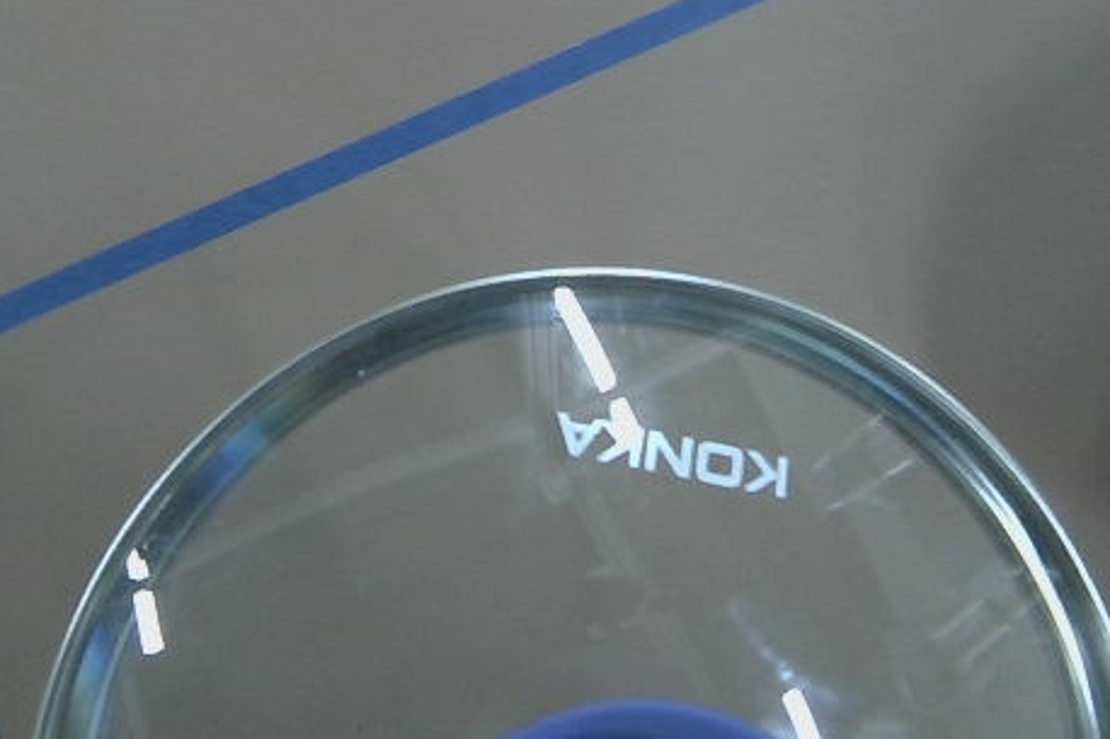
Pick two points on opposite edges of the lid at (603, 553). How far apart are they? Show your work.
Physical span ≈ 17.0 cm
Opposite edges: (110, 553), (1072, 553)
Span in the image = 1072 - 110 = 962 px
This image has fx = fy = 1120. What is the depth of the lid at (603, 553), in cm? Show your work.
Depth = focal length × physical span / span in the image = 1120 × 17.0 / 962 = 19.8 cm
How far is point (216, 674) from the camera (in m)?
0.203
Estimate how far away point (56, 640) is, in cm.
30.7
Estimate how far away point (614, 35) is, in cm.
33.1
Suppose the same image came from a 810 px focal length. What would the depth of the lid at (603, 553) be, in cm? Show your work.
Depth = focal length × physical span / span in the image = 810 × 17.0 / 962 = 14.3 cm
